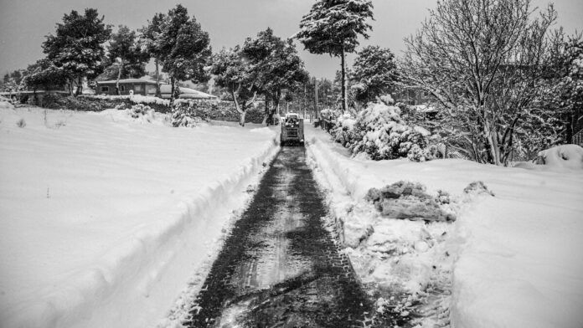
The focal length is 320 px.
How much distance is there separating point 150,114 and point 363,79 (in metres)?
25.2

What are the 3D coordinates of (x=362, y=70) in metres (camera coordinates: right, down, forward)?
(8.64, -11.40, 39.00)

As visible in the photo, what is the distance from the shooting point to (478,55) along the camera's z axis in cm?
925

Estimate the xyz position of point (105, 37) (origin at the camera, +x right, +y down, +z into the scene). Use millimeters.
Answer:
(-20928, -14314, 36031)

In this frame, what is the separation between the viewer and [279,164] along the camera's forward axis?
13820 mm

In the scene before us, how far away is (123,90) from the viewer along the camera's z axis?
2108 inches

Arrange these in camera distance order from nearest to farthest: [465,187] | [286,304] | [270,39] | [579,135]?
1. [286,304]
2. [465,187]
3. [579,135]
4. [270,39]

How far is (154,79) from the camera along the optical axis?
6006cm

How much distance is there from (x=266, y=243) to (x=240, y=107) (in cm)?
3822

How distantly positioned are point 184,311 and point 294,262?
156 centimetres

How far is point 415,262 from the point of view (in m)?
4.00

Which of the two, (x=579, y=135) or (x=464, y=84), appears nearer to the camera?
(x=464, y=84)

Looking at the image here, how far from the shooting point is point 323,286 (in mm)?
3658

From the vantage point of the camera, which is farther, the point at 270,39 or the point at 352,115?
the point at 270,39

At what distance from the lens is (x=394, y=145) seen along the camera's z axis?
39.4 ft

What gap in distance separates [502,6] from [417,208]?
7.13m

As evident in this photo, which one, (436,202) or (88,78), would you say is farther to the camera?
(88,78)

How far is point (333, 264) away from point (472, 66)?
26.5 ft

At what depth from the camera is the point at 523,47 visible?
8.77 m

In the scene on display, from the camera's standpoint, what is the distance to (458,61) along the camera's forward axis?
9.49 meters

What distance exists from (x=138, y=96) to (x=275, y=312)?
40.9 meters

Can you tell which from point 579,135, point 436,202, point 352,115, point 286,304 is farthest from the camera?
point 352,115

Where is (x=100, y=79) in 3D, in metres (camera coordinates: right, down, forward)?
(-46.32, -20.37, 77.31)
